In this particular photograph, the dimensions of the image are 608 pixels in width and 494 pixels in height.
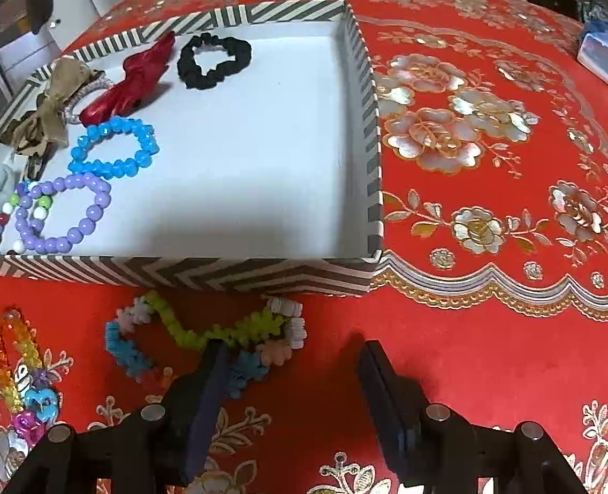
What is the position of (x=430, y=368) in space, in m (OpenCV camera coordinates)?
(0.052, 0.049, 0.121)

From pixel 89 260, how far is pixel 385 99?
19.3cm

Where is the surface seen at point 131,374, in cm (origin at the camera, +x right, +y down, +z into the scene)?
(-7.4, 5.5, 12.2)

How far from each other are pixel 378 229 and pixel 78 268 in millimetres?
125

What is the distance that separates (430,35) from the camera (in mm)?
247

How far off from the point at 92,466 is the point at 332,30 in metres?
0.302

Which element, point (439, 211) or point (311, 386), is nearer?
point (311, 386)

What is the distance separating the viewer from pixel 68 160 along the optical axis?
193 mm

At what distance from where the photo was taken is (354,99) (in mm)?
182

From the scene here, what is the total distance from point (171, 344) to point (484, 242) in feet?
0.506

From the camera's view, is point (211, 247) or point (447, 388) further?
point (211, 247)

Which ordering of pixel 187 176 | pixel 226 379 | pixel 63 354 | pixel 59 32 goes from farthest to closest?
pixel 59 32 > pixel 187 176 > pixel 63 354 > pixel 226 379

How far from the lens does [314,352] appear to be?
5.03 inches

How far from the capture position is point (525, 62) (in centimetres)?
23.3

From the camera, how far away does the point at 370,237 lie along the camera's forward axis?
0.117m

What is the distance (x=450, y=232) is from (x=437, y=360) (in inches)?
2.45

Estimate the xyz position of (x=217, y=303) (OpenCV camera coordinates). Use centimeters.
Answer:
(-3.7, 2.4, 13.8)

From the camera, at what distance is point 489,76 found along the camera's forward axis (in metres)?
0.215

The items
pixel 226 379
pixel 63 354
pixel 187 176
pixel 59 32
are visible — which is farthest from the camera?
pixel 59 32

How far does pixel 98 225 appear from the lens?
162mm

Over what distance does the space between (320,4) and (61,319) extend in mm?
281

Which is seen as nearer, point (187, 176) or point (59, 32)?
point (187, 176)

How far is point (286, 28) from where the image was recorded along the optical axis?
9.09 inches
